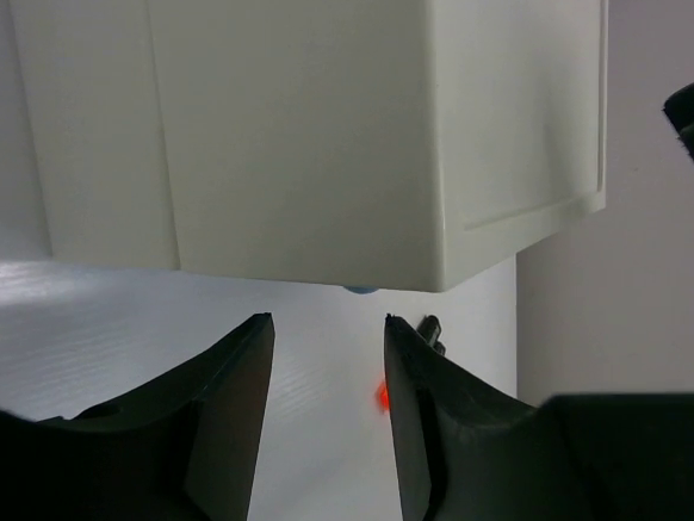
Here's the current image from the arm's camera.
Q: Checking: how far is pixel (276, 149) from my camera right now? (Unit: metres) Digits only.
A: 0.102
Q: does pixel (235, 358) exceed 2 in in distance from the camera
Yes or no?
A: yes
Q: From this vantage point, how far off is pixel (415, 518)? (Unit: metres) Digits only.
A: 0.092
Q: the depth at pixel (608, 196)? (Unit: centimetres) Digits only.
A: 70.0
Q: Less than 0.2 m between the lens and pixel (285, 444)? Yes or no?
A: no
